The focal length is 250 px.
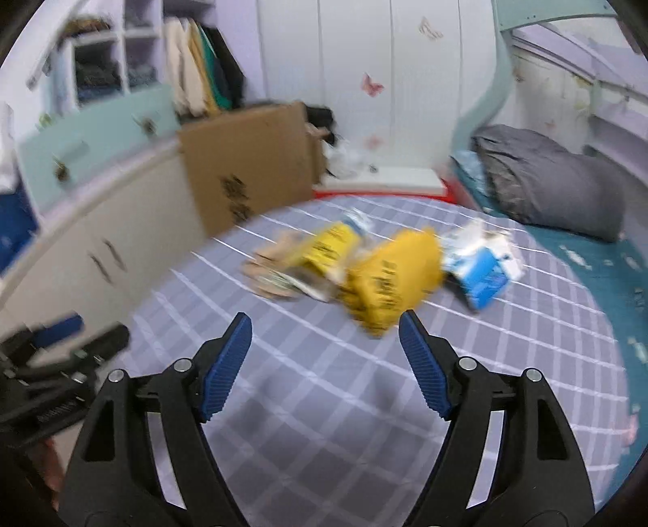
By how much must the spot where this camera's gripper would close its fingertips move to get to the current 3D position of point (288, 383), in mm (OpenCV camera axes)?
(-29, 64, 39)

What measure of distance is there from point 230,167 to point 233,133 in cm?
13.5

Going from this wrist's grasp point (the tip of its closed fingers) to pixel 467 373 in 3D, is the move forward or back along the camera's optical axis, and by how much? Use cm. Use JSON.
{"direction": "back", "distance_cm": 6.4}

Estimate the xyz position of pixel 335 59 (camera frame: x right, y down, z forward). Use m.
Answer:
(0.055, -1.055, 1.095)

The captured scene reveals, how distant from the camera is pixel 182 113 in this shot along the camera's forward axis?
863 millimetres

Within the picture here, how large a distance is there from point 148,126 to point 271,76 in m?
0.807

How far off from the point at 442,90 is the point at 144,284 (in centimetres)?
170.3

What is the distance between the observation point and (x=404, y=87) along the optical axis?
112.9 cm

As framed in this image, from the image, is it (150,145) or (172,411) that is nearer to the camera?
(172,411)

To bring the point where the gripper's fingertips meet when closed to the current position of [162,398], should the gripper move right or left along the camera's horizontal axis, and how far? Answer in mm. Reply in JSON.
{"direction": "left", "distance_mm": 50}

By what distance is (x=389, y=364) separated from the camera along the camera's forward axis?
174 millimetres

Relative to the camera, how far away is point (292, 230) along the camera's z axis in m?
0.320

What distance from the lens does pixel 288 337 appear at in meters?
0.203

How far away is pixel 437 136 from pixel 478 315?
138.8 cm

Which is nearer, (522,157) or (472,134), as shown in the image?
(522,157)

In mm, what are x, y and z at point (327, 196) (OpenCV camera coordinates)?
(9, -275, 1261)

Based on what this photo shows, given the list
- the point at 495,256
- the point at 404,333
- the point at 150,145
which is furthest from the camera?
the point at 150,145

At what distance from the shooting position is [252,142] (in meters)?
0.772

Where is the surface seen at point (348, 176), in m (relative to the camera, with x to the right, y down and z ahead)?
(0.124, -0.392, 1.291)

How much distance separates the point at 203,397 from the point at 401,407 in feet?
0.459

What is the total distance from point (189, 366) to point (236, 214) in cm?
97.6

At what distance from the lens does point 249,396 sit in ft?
0.521

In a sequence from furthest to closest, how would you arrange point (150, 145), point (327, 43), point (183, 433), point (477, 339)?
1. point (327, 43)
2. point (150, 145)
3. point (477, 339)
4. point (183, 433)

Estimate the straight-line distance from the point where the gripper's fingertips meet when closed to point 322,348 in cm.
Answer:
7.7

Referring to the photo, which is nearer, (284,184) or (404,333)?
(404,333)

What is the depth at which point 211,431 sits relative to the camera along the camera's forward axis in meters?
0.132

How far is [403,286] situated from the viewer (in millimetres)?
188
